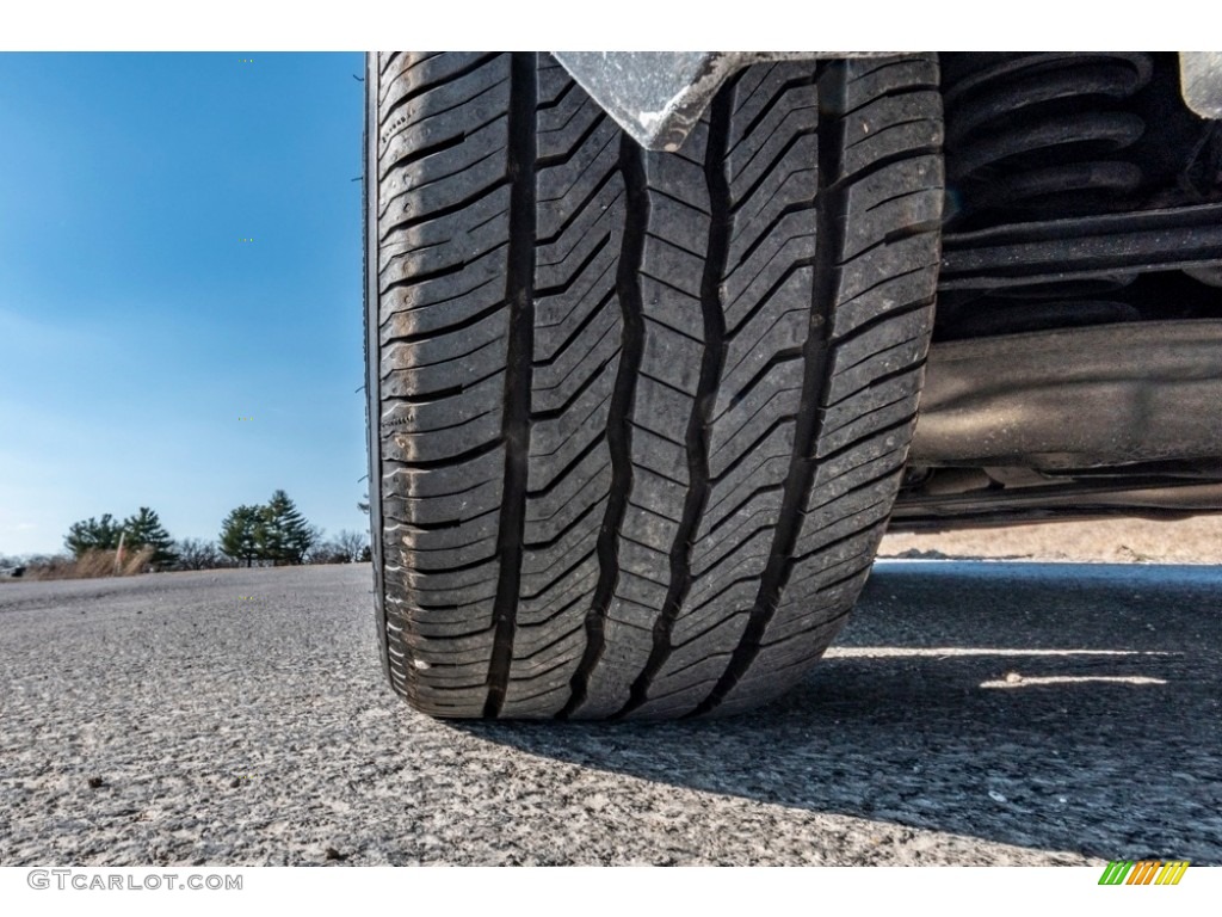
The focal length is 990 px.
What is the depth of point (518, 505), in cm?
44.7
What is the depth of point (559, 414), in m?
0.431
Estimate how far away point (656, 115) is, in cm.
33.5
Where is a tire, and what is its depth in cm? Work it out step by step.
Position in the image: (640, 375)
Edges: (522, 713), (752, 67)
Size in pixels = sqrt((752 - 522)^2 + (713 - 67)^2) = 686 px
Physical size ≈ 30.0 cm
Distance from the camera = focal length * physical size / size in pixels = 990 * 30.0 / 686 = 43.3 cm
